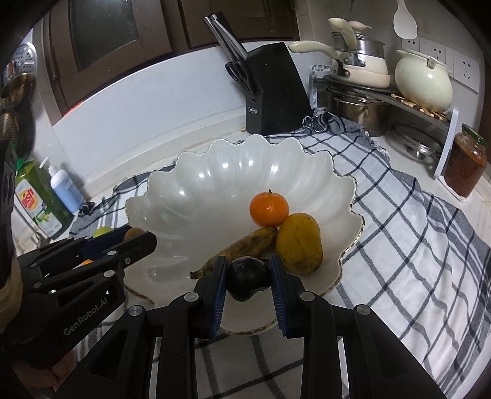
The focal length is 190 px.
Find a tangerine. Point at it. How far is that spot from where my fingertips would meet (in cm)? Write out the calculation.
Where the fingertips would meet: pixel (249, 263), depth ≈ 12.9 cm
Tangerine: pixel (269, 208), depth ≈ 21.3 cm
Forward = object depth - fingertip depth = 21.3 - 12.9 = 8.4 cm
Right of the fingertips ≈ 2.3 cm
Down from the fingertips ≈ -4.0 cm
Total distance = √(forward² + right² + down²) = √(8.4² + 2.3² + (-4.0)²) = 9.6 cm
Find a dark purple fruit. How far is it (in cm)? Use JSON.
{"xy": [248, 273], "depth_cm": 10.4}
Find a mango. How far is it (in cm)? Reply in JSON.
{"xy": [299, 242], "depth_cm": 17.0}
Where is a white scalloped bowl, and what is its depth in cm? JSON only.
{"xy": [215, 184], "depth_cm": 30.3}
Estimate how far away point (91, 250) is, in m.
0.114
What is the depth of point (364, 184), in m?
0.273
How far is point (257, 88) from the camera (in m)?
0.349
